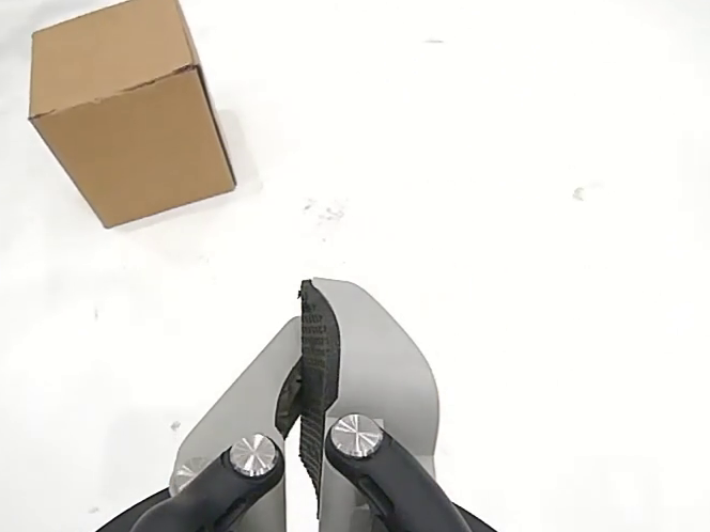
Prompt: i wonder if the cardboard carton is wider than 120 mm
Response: no

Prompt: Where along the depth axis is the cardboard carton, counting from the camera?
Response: 244 mm

